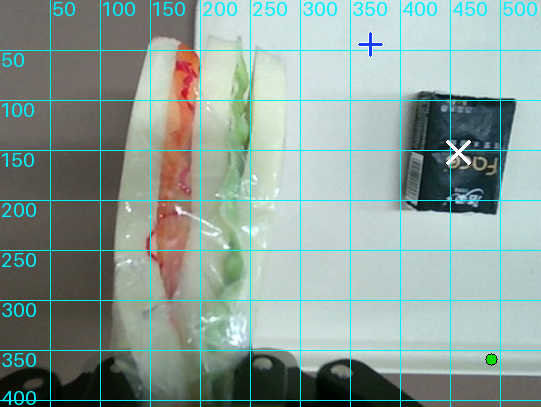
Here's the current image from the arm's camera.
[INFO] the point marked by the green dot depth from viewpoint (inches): 14
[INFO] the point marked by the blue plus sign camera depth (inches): 12
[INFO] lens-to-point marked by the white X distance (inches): 11
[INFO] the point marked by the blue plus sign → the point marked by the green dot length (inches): 10
